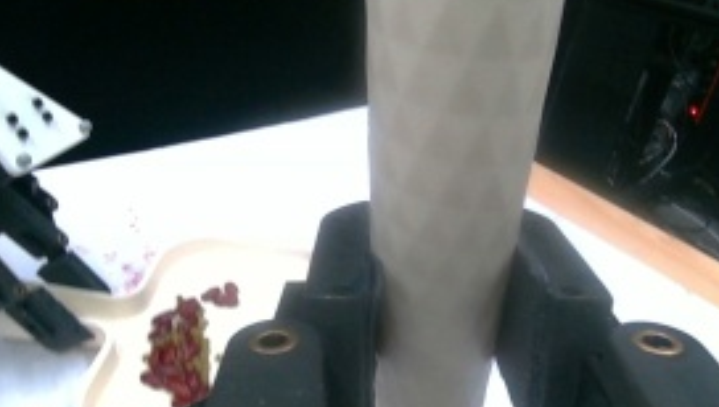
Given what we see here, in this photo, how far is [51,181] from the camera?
0.483m

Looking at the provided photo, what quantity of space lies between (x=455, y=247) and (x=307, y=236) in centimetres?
36.7

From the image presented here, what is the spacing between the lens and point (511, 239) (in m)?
0.085

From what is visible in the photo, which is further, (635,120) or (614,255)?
(635,120)

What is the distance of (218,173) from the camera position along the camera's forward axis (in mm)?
514

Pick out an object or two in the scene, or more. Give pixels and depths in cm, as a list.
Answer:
- dustpan [122, 355]: 32.5 cm

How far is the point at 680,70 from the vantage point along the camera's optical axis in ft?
5.572

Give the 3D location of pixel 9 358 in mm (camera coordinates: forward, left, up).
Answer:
(321, 193, -86)

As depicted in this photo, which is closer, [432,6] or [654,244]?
[432,6]

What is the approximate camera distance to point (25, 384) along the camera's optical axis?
0.306 m

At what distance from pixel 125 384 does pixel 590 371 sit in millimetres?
292

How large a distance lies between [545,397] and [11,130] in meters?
0.257

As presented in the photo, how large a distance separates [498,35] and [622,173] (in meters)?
1.873

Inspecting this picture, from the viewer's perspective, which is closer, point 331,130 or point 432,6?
point 432,6

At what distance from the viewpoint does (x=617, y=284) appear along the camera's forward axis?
416 mm

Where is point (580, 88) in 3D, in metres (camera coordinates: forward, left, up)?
(1.418, -0.550, 0.285)

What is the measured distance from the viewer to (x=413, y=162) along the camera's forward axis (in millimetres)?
76

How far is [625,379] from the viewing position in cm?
6.3
